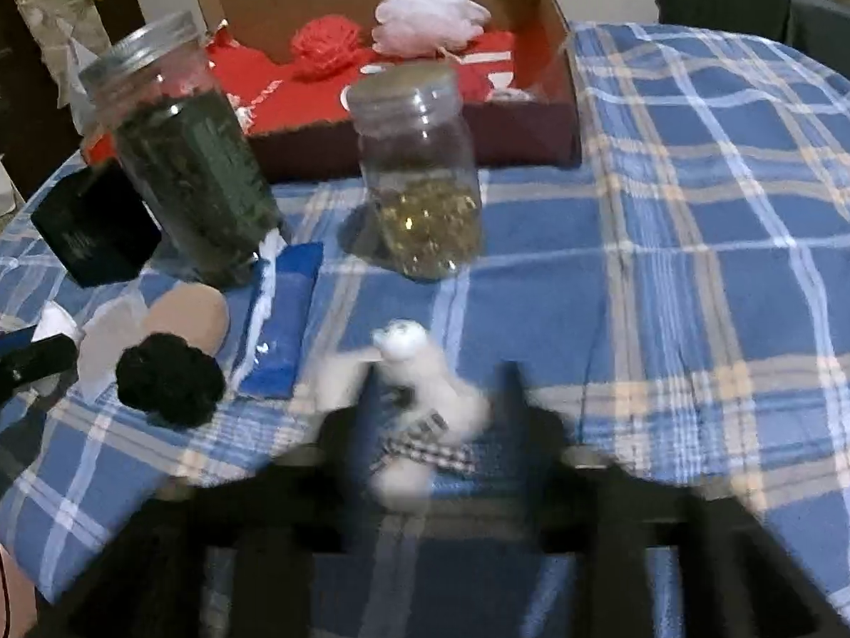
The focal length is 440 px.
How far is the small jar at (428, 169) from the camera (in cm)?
16.3
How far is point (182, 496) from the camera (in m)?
0.07
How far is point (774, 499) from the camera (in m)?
0.09
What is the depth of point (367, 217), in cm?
21.7
